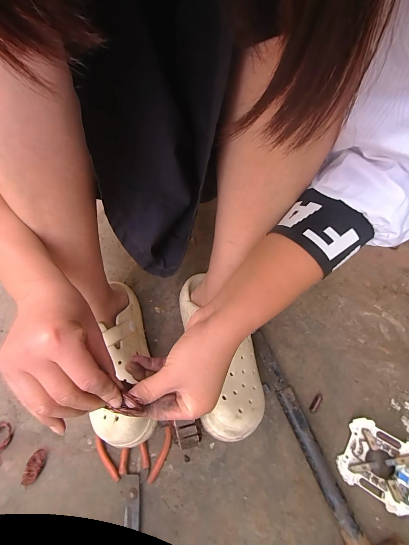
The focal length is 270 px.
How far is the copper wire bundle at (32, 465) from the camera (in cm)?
37.8
